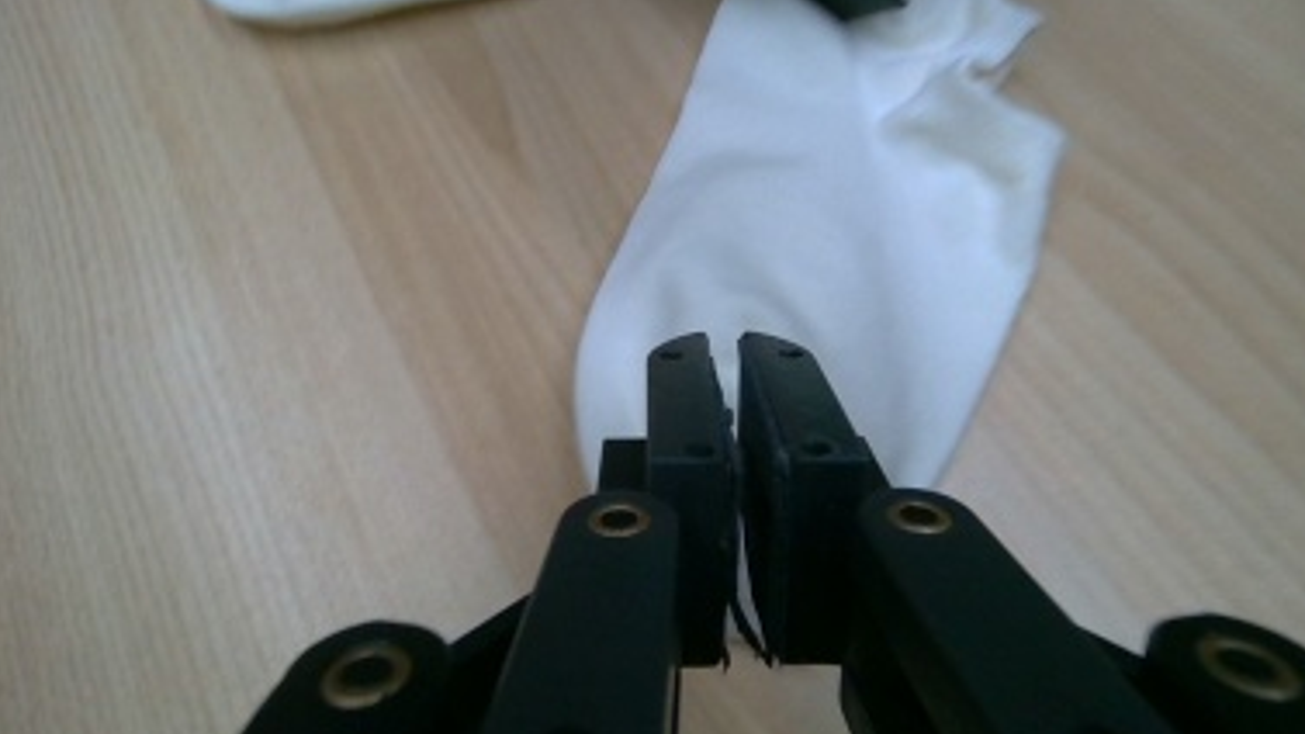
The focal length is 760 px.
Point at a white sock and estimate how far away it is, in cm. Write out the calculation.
Pixel: (835, 230)
Opposite edges: (662, 162), (1012, 312)
Size in pixels = √((1012 − 662)² + (312 − 162)²) = 381 px
Physical size ≈ 7.9 cm
Depth = focal length × physical size / size in pixels = 760 × 7.9 / 381 = 15.8 cm
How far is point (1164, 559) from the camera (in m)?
0.135
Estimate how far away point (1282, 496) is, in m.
0.142
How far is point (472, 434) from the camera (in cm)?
13.7
